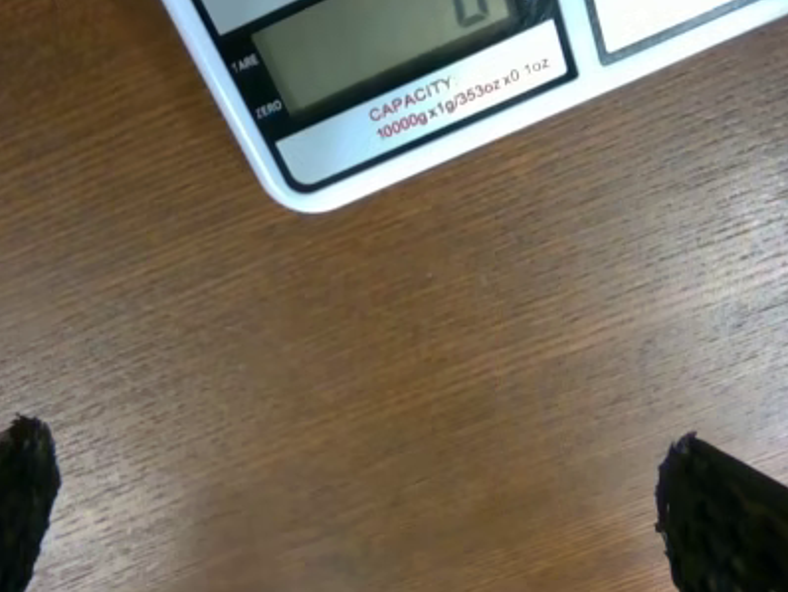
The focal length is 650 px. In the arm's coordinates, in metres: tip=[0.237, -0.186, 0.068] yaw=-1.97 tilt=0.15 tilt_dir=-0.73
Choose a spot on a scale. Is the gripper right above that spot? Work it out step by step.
Scale: at (404, 14)
Going straight down, the gripper lands at: (351, 275)
Offset right in the picture ≈ 0.010 m
Offset up in the picture ≈ 0.065 m
Picture right, in the arm's axes = (cos(yaw), sin(yaw)) = (cos(-1.97), sin(-1.97)) = (-0.389, -0.921)
Picture up, in the arm's axes = (-sin(yaw), cos(yaw)) = (0.921, -0.389)
Move = offset right × picture right + offset up × picture up = 0.010 × (-0.389, -0.921) + 0.065 × (0.921, -0.389) = (0.056, -0.034) m
Goal = tip + move = (0.237, -0.186) + (0.056, -0.034) = (0.293, -0.220) m
Distance to move = √(0.056² + (-0.034)²) = 0.066 m
Lined up (within 0.02 m)? 0.066 ≥ 0.02, so no
